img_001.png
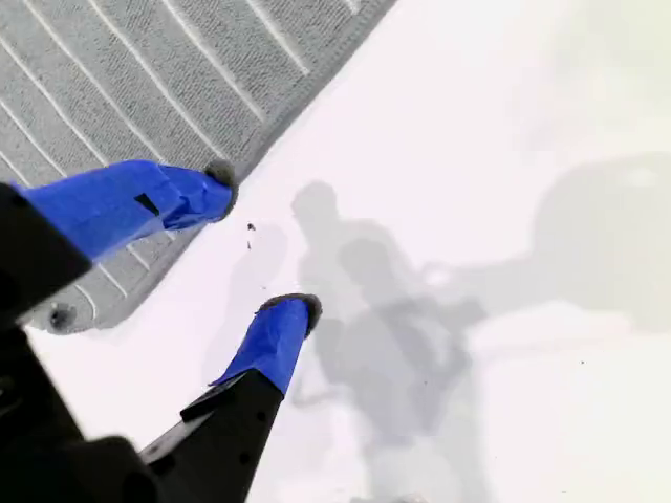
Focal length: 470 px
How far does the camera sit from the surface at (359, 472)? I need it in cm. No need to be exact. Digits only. 20
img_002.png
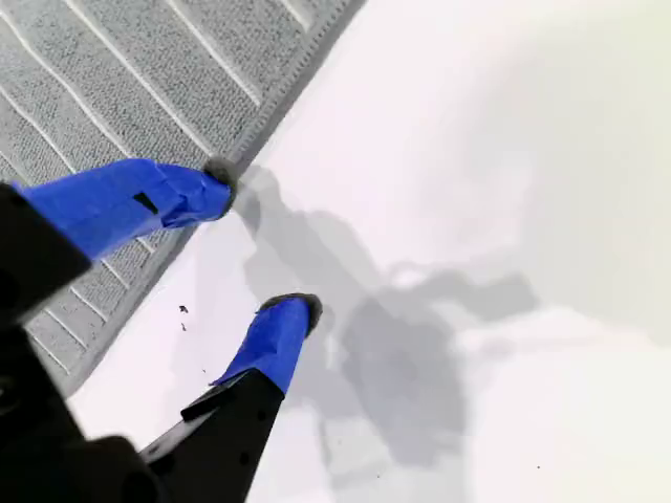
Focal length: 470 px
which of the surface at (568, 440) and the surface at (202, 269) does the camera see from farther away surface at (202, 269)
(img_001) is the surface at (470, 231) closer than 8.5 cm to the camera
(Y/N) N
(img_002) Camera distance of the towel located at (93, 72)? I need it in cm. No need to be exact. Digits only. 16
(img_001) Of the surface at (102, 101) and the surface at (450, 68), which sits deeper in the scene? surface at (102, 101)
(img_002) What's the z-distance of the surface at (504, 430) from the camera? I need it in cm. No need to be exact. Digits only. 14
